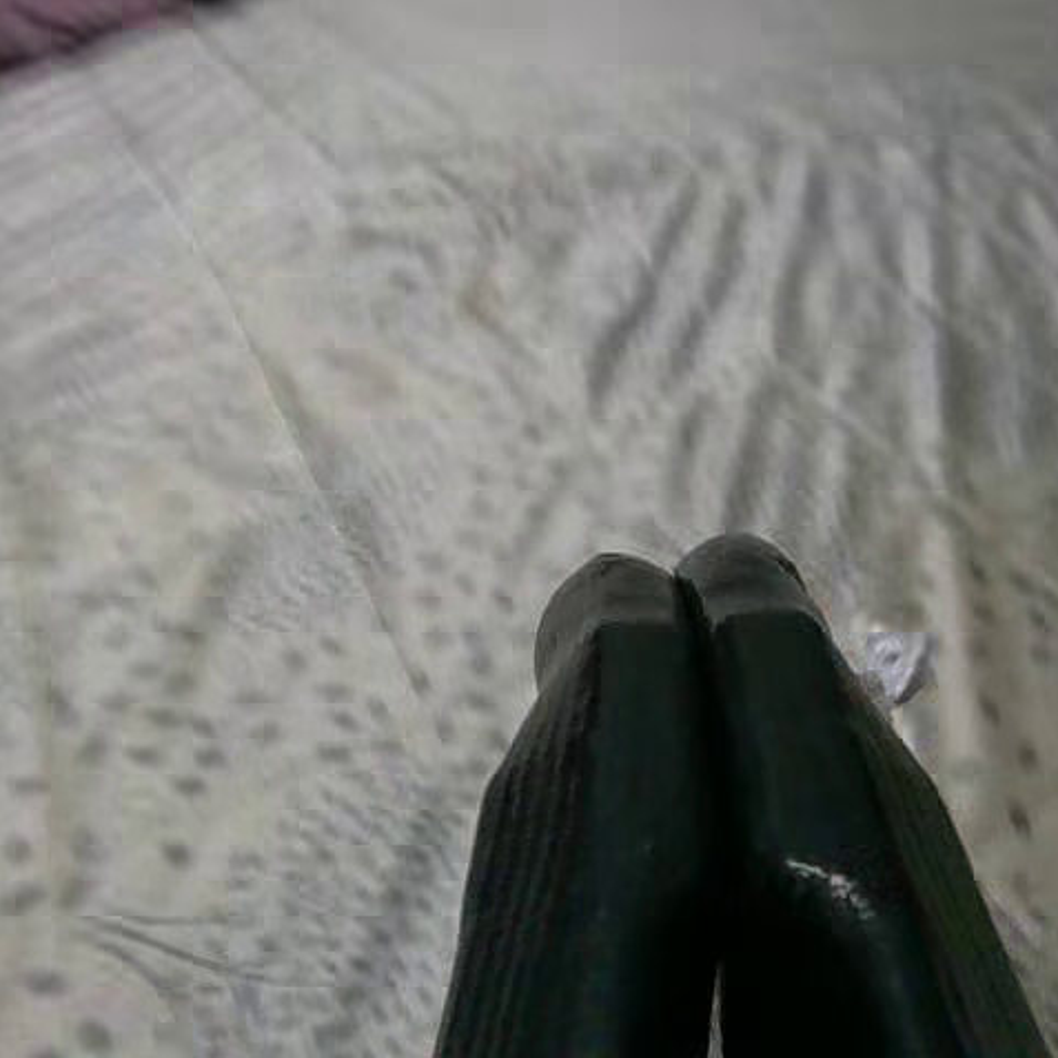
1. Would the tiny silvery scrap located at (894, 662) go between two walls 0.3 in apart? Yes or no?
No.
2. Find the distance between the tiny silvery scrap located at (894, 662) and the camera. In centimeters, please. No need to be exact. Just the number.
27
